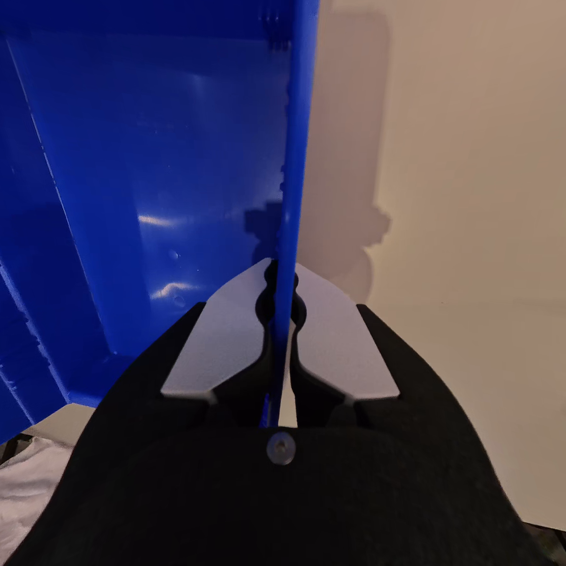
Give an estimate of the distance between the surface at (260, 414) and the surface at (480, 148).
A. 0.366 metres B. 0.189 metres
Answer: B.
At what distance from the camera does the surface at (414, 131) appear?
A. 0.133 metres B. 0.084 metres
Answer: A.
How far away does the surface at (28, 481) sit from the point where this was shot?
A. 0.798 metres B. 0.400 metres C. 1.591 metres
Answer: B.
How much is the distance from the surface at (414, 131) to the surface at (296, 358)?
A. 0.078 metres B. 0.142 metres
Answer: B.
